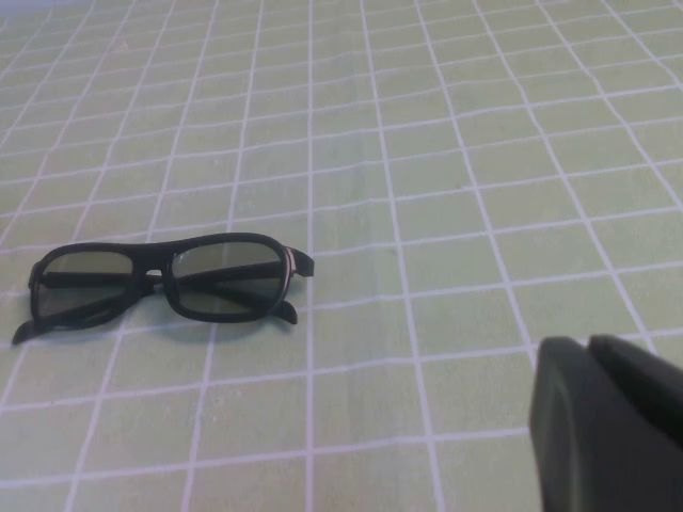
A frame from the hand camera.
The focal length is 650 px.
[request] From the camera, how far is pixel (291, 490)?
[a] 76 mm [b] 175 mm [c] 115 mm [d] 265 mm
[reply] [d] 265 mm
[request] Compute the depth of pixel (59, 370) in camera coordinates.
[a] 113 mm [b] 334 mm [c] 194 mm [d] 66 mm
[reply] [b] 334 mm
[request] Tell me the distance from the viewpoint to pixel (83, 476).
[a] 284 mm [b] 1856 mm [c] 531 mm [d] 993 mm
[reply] [a] 284 mm
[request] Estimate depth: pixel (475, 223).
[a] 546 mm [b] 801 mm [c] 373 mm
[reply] [c] 373 mm
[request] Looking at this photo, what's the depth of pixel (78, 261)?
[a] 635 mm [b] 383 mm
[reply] [b] 383 mm
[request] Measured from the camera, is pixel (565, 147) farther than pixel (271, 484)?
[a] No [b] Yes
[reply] [b] Yes
